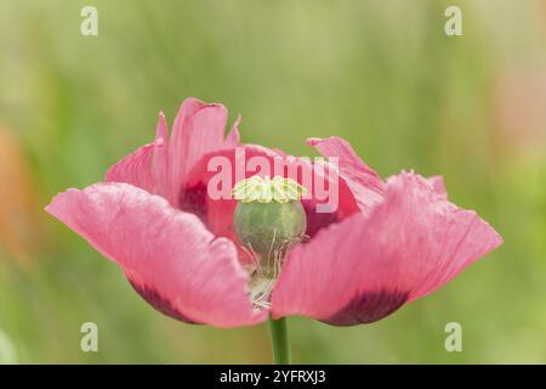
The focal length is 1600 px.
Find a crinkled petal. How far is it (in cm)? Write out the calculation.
Pixel: (381, 255)
Edge pixels: (272, 304), (476, 214)
Size in the image = sqrt((476 - 272)^2 + (304 - 214)^2) = 223 px
Actual size: about 4.8 cm
Depth = focal length * actual size / size in the image = 1600 * 4.8 / 223 = 34.4 cm
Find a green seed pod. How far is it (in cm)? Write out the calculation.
Pixel: (269, 218)
Edge pixels: (266, 178), (273, 272)
Size in the image = sqrt((273 - 266)^2 + (272 - 178)^2) = 94 px
Actual size: about 2.2 cm
Depth = focal length * actual size / size in the image = 1600 * 2.2 / 94 = 37.4 cm
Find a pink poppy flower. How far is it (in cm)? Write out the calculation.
Pixel: (312, 274)
Edge pixels: (46, 208), (498, 244)
Size in the image = sqrt((498 - 46)^2 + (244 - 208)^2) = 453 px
Actual size: about 9.8 cm
Depth = focal length * actual size / size in the image = 1600 * 9.8 / 453 = 34.6 cm
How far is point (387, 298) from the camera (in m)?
0.354
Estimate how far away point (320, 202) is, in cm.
40.6
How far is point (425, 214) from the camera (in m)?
0.345
